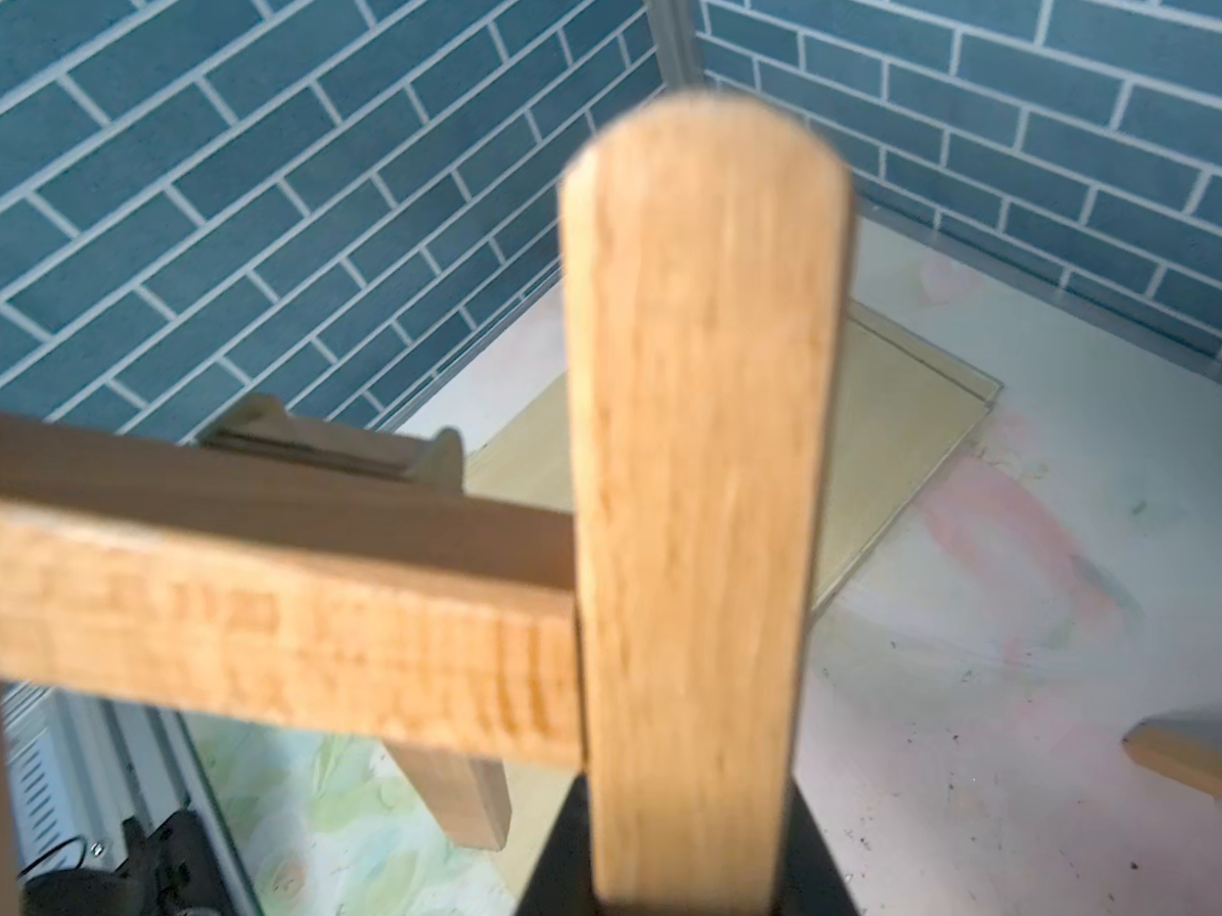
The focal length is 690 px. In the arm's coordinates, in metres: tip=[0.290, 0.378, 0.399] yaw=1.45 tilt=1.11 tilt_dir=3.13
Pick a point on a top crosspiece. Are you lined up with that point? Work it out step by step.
Top crosspiece: at (209, 610)
Spot straight below the gripper: (670, 800)
Error right in the picture ≈ -0.036 m
Error up in the picture ≈ 0.009 m
Picture right, in the arm's axes = (cos(yaw), sin(yaw)) = (cos(1.45), sin(1.45)) = (0.121, 0.993)
Picture up, in the arm's axes = (-sin(yaw), cos(yaw)) = (-0.993, 0.121)
Move = error right × picture right + error up × picture up = -0.036 × (0.121, 0.993) + 0.009 × (-0.993, 0.121) = (-0.013, -0.035) m
Goal = tip + move = (0.290, 0.378) + (-0.013, -0.035) = (0.277, 0.343) m
Distance to move = √((-0.013)² + (-0.035)²) = 0.037 m
Lined up (within 0.02 m)? 0.037 ≥ 0.02, so no
